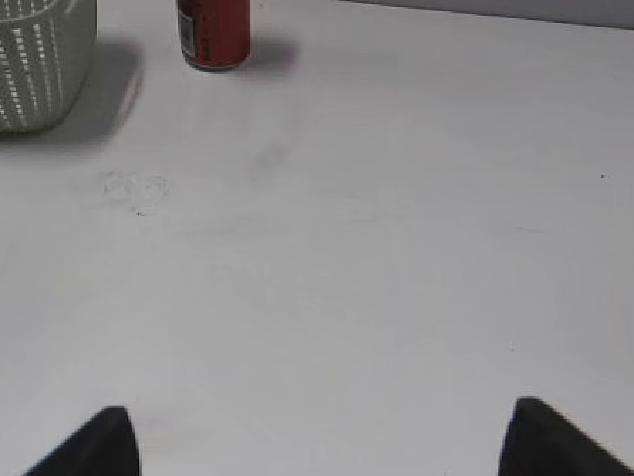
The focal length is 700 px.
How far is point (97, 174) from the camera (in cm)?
46.2
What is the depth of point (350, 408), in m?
0.365
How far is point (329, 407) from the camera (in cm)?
36.5
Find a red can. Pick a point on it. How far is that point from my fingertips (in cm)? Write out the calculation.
Where the fingertips would meet: at (324, 461), depth ≈ 12.1 cm
Red can: at (212, 24), depth ≈ 51.5 cm
Ahead = object depth − fingertip depth = 51.5 − 12.1 = 39.4 cm
Right of the fingertips ≈ -8.6 cm
Down from the fingertips ≈ -23.9 cm
Distance = √(ahead² + right² + down²) = √(39.4² + (-8.6)² + (-23.9)²) = 46.9 cm
